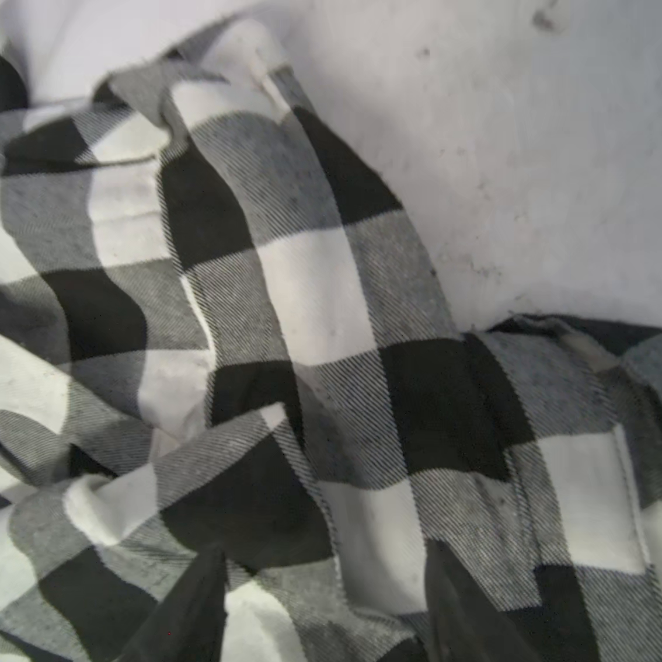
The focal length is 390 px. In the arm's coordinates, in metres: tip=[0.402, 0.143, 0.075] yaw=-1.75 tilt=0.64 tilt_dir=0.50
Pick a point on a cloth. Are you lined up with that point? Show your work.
Cloth: at (312, 291)
Going straight down, the gripper lands at: (360, 513)
Gap right in the picture ≈ -0.013 m
Gap up in the picture ≈ 0.065 m
Picture right, in the arm's axes = (cos(yaw), sin(yaw)) = (cos(-1.75), sin(-1.75)) = (-0.178, -0.984)
Picture up, in the arm's axes = (-sin(yaw), cos(yaw)) = (0.984, -0.178)
Move = gap right × picture right + gap up × picture up = -0.013 × (-0.178, -0.984) + 0.065 × (0.984, -0.178) = (0.066, 0.001) m
New position = tip + move = (0.402, 0.143) + (0.066, 0.001) = (0.468, 0.144) m
Length of the move = √(0.066² + 0.001²) = 0.066 m
Lined up (within 0.02 m)? 0.066 ≥ 0.02, so no
